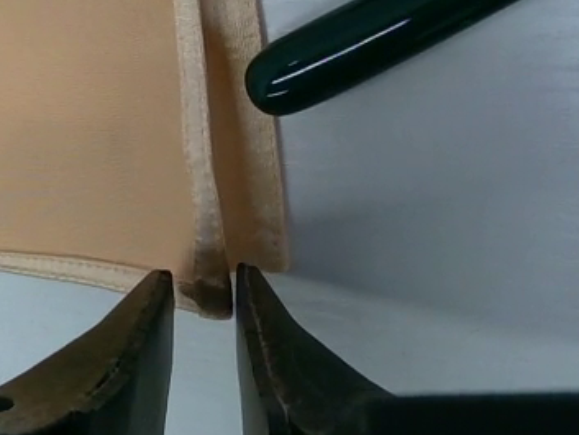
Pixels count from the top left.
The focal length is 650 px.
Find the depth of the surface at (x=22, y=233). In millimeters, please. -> 176 mm.
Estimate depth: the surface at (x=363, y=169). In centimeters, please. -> 13.8 cm.
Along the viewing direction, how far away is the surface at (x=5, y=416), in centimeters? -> 6.8 cm.
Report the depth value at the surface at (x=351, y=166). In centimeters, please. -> 13.9 cm.
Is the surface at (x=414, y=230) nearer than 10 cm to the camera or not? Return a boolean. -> False
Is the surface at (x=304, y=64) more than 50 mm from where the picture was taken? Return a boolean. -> True
